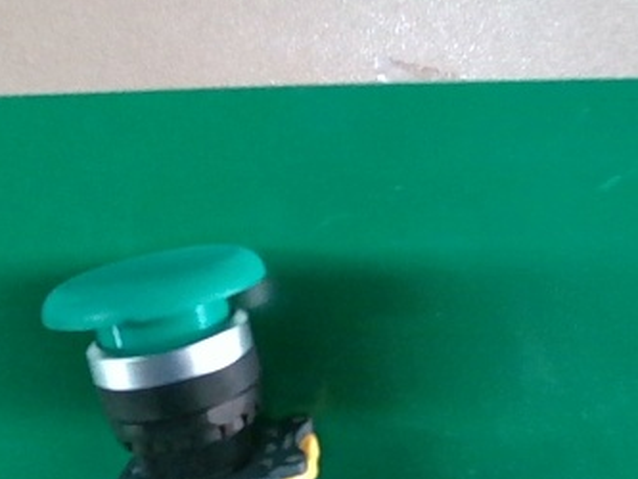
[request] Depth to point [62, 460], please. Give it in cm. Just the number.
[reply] 14.9
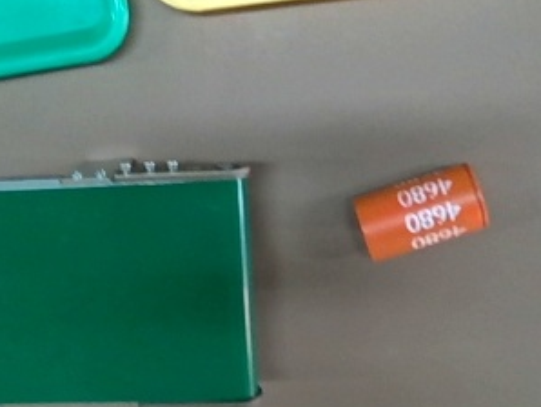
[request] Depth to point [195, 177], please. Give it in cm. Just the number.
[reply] 42.2
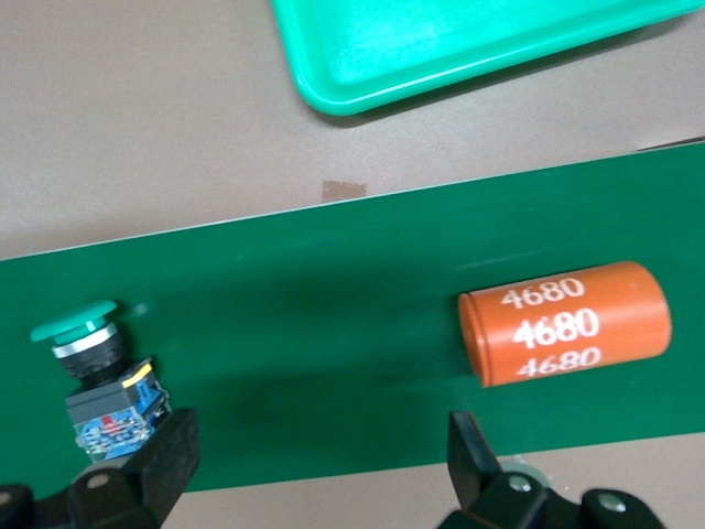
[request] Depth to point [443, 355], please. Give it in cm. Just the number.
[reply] 22.0
